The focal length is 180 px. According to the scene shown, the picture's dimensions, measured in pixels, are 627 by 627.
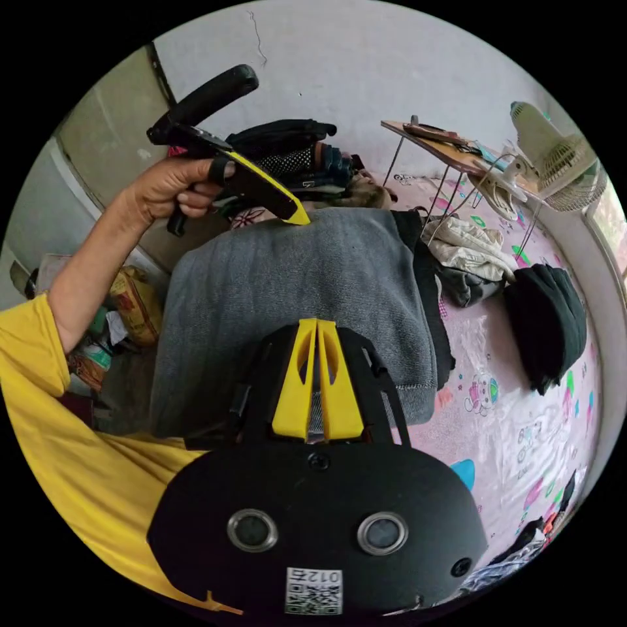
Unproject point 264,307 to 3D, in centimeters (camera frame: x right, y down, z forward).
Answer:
(-6.8, -1.5, 23.9)

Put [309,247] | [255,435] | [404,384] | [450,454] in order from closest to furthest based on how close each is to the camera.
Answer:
[255,435] → [404,384] → [309,247] → [450,454]

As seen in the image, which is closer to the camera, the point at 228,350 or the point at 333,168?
the point at 228,350

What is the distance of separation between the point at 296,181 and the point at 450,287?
70.9cm

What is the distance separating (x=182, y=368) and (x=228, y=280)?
5.78 inches

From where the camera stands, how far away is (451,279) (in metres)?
0.601

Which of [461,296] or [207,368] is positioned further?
[461,296]

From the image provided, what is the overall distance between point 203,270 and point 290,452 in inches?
12.44

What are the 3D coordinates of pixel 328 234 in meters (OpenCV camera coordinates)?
(0.020, -0.125, 0.256)

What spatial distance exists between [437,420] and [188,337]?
0.709 m

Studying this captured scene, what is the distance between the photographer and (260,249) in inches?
10.52

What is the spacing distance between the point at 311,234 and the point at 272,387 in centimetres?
24.3

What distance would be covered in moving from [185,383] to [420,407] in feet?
1.001

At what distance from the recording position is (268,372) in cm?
7.8

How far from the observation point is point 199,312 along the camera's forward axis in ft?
0.803

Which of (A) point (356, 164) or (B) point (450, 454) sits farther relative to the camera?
(A) point (356, 164)

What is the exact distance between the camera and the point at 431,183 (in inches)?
42.43

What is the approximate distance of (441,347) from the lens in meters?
0.269

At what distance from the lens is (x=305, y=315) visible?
23.0 cm

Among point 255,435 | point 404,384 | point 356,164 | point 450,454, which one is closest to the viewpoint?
point 255,435

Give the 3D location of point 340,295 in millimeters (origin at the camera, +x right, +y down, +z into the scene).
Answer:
(33, -31, 234)

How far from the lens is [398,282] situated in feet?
0.855

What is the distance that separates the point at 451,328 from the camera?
1.945 feet
